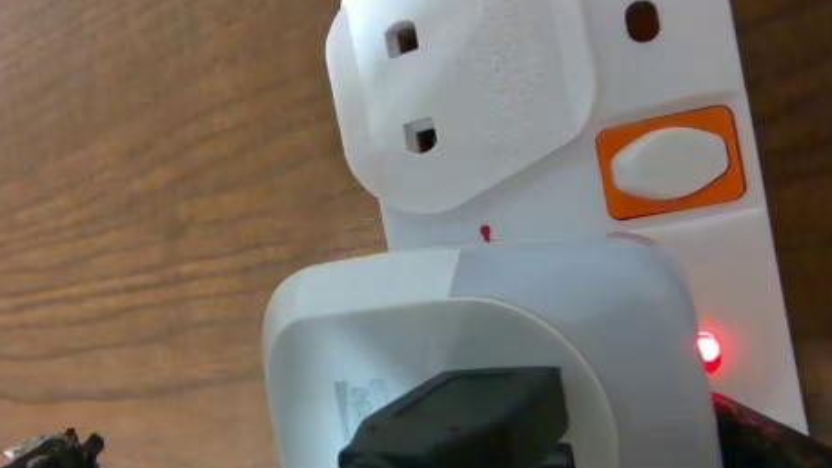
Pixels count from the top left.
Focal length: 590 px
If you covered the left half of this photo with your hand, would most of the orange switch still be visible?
yes

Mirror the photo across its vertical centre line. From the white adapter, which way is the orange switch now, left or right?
left

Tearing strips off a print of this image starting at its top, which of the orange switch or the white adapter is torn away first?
the orange switch

